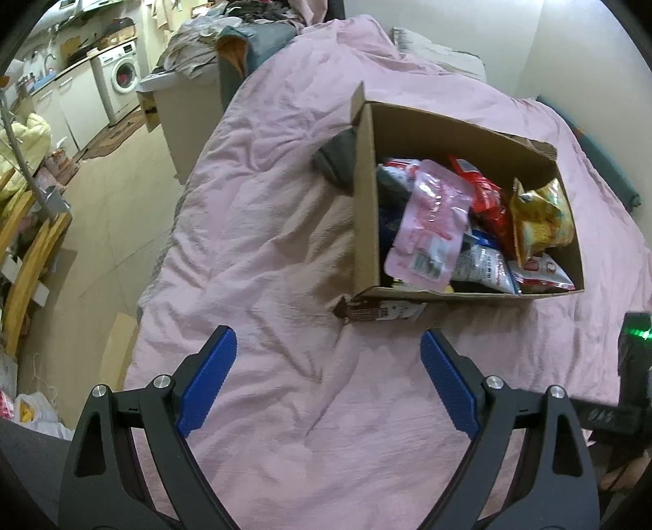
Distance from the spot at pixel [187, 322] to the pink pack @ [428, 228]? Answer: Around 0.227 metres.
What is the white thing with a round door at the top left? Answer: It is a front-loading washing machine.
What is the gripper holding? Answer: Nothing
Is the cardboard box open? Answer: Yes, the cardboard box is open.
